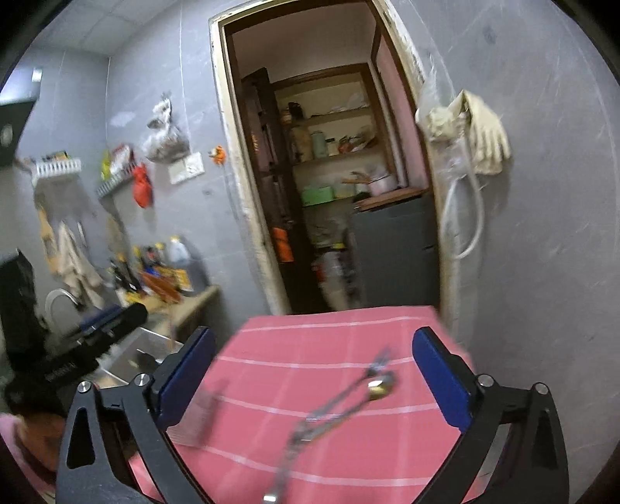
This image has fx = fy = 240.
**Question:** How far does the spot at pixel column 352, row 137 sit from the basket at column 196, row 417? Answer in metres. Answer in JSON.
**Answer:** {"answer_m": 2.119}

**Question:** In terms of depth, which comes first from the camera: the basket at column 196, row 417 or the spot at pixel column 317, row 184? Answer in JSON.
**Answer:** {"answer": "basket at column 196, row 417"}

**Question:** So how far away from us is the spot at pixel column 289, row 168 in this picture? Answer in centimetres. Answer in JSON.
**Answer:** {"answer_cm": 166.4}

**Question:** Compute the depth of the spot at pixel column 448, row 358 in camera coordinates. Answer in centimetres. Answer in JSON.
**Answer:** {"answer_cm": 7.9}

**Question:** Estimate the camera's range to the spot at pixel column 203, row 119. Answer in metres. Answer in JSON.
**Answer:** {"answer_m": 0.730}

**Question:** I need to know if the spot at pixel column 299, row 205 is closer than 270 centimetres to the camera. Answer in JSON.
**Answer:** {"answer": true}

